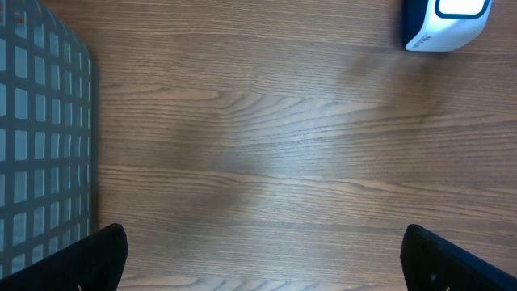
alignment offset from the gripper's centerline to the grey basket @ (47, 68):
8.5 in to the left; 1.1 in up
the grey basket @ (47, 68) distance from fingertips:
11.6 in
